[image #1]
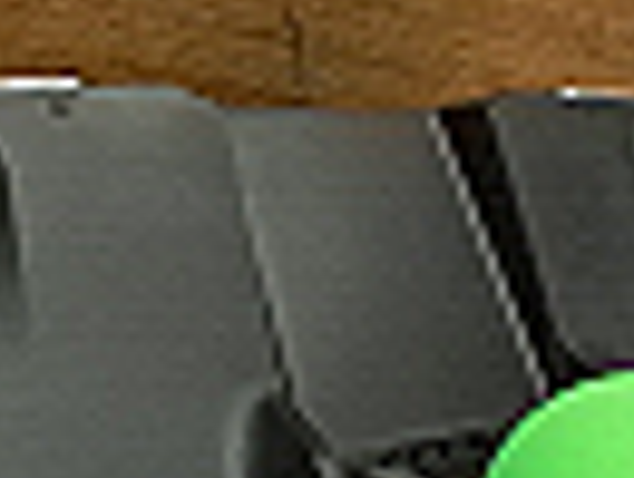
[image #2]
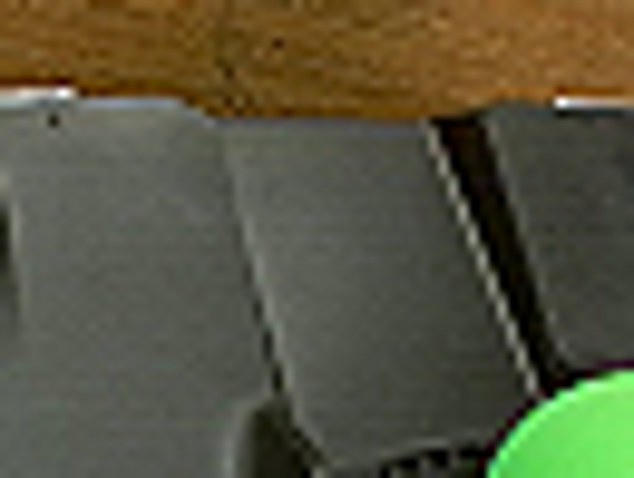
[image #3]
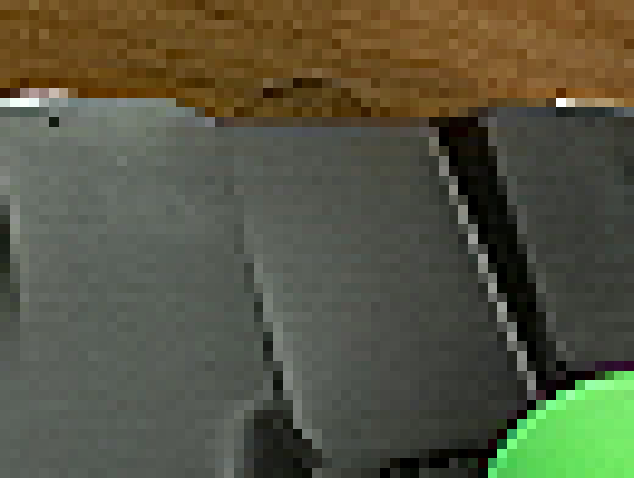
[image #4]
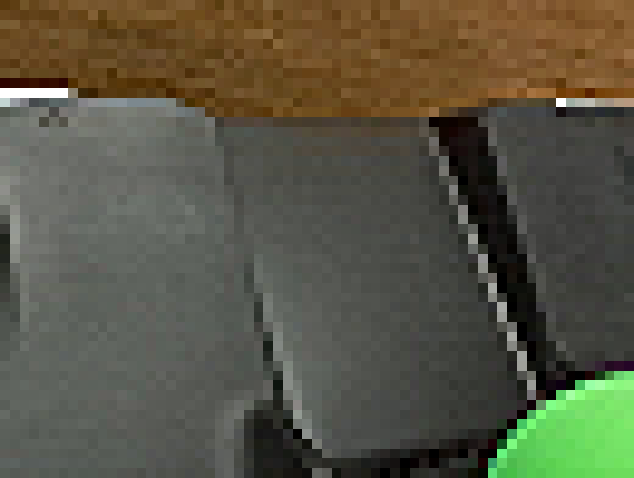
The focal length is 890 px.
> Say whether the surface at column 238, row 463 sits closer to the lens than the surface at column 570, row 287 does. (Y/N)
Y
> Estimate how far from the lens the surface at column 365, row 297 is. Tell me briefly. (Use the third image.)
551 mm from the camera.
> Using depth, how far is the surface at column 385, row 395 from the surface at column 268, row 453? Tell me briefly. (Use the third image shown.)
~112 mm
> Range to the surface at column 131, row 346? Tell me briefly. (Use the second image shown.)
The surface at column 131, row 346 sits about 444 mm away.
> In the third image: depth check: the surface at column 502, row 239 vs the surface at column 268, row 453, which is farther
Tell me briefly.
Probably the surface at column 502, row 239.
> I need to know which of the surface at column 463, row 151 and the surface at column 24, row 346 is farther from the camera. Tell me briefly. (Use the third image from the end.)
The surface at column 463, row 151 is further away.
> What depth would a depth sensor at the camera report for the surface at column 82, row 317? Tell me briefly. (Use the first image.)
The depth is 442 mm.
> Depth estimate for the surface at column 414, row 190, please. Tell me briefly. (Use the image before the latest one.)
The depth is 607 mm.
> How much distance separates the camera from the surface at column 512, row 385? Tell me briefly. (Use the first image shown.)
557 mm, roughly.
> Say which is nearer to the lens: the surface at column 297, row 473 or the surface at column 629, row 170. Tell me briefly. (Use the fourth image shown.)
The surface at column 297, row 473 sits closer.
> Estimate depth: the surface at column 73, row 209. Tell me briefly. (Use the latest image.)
It's about 465 mm away.
